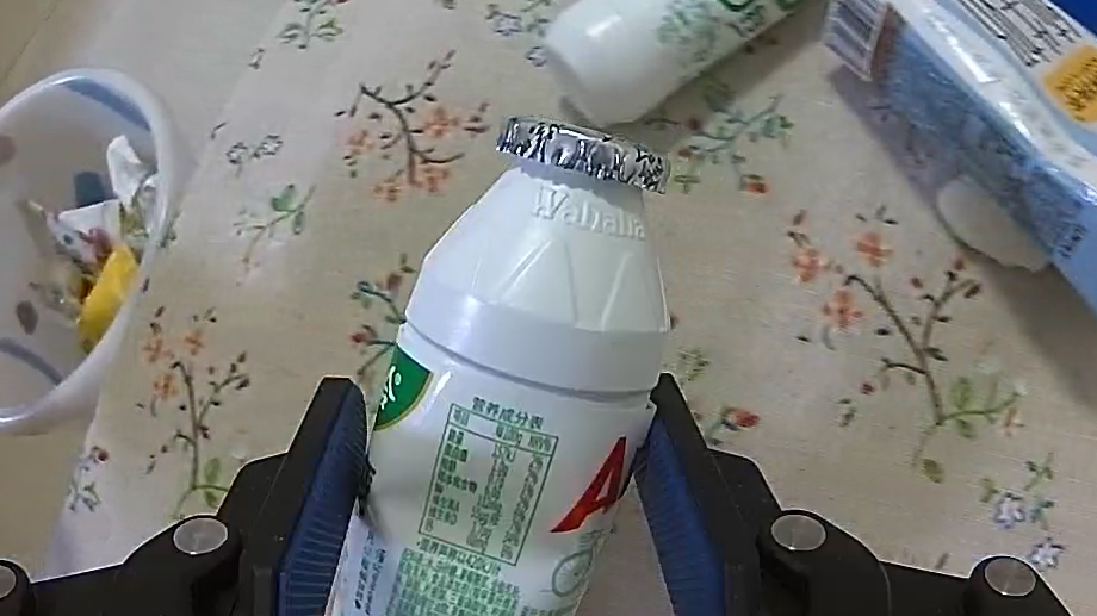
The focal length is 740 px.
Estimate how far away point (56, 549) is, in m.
0.219
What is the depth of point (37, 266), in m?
0.389
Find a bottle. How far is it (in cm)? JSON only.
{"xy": [508, 480], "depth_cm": 9.7}
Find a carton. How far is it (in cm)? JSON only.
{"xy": [1045, 135], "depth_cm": 13.5}
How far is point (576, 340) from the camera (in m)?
0.096
